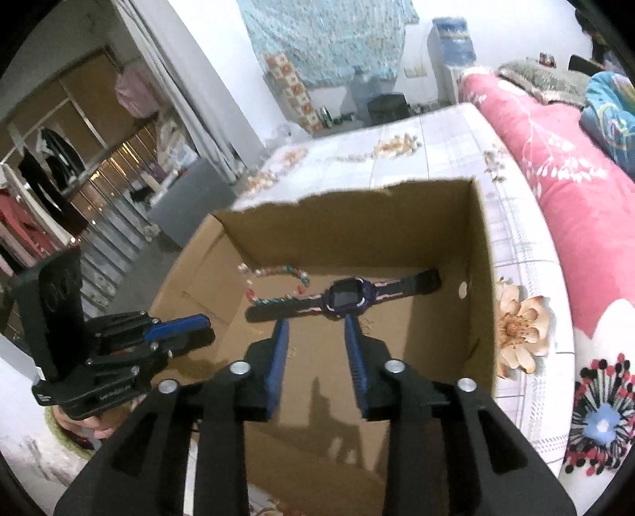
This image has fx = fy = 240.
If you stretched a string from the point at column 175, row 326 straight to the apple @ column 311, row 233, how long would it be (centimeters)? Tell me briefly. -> There isn't an apple in this view.
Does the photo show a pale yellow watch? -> No.
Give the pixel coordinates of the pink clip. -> I can't see the pink clip here.
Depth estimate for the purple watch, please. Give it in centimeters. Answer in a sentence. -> The camera is separated from the purple watch by 25.2 cm.
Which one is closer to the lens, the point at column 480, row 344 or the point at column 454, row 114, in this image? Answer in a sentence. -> In the comparison between the point at column 480, row 344 and the point at column 454, row 114, the closer to the camera is the point at column 480, row 344.
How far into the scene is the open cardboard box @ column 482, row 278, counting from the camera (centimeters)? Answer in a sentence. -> Seen from the camera, the open cardboard box @ column 482, row 278 lies at a depth of 12.6 cm.
